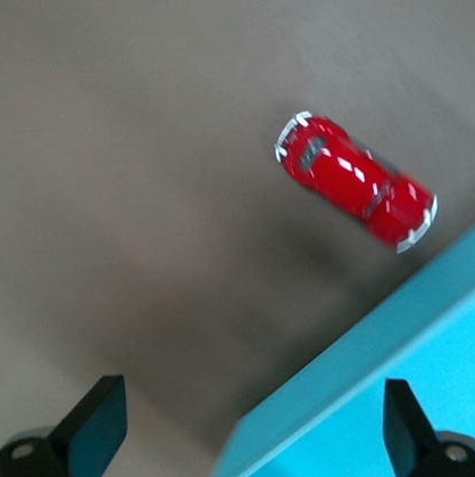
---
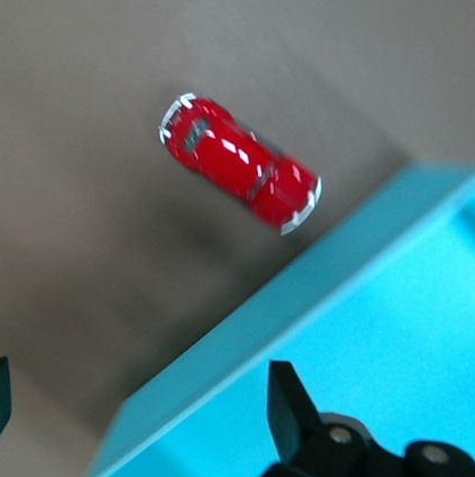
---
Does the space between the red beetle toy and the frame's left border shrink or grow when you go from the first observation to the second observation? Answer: Shrink
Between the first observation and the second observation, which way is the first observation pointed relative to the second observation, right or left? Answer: Left
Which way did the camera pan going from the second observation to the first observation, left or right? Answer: Left
